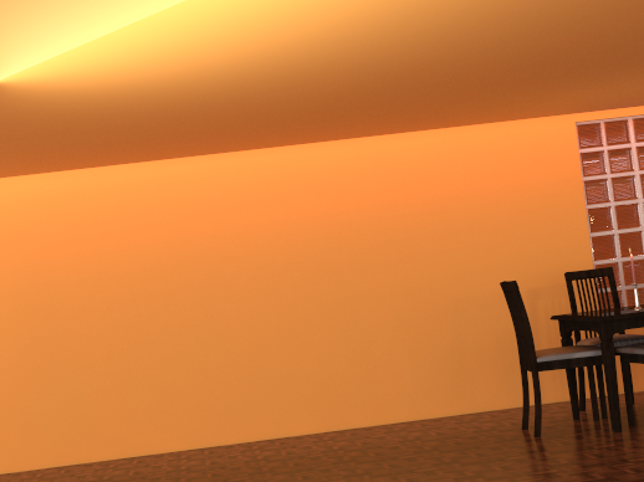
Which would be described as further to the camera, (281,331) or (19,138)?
(281,331)

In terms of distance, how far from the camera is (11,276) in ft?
21.4

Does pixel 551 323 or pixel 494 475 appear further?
pixel 551 323

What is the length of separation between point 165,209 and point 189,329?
75cm

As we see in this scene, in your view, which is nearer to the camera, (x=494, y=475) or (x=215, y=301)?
(x=494, y=475)

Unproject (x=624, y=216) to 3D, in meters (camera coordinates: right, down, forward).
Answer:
(1.89, -0.15, 7.03)

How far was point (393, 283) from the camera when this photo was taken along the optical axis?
22.4 ft

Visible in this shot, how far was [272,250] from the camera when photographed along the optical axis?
6735 millimetres

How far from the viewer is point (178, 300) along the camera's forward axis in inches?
262

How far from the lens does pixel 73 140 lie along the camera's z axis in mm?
5171

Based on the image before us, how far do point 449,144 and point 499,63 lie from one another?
2287mm

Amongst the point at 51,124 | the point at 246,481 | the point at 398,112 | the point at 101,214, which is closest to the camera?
the point at 51,124

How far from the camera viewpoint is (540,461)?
16.2ft

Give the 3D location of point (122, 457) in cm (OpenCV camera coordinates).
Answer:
(-120, 131, 656)

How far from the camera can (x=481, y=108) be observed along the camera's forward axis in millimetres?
5866

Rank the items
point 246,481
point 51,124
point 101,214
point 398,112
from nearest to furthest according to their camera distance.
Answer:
point 51,124, point 246,481, point 398,112, point 101,214

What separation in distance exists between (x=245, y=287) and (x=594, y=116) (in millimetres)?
2433

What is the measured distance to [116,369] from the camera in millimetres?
6577

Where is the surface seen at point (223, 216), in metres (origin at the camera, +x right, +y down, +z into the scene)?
(-0.60, -0.15, 6.71)

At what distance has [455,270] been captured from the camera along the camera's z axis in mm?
6867

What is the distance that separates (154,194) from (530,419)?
257 centimetres

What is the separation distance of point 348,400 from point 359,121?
1.88 meters

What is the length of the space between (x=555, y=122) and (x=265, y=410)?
8.33ft
